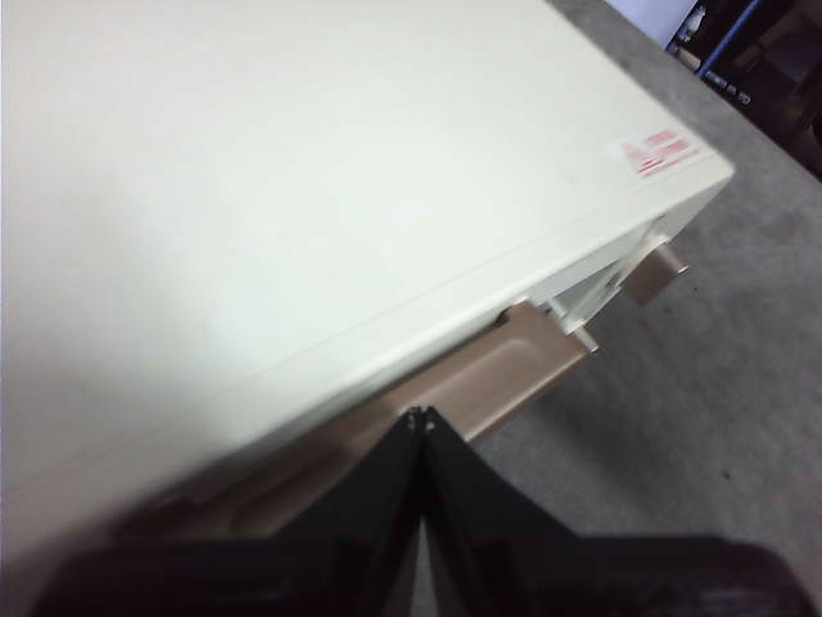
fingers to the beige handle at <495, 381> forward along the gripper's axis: 43mm
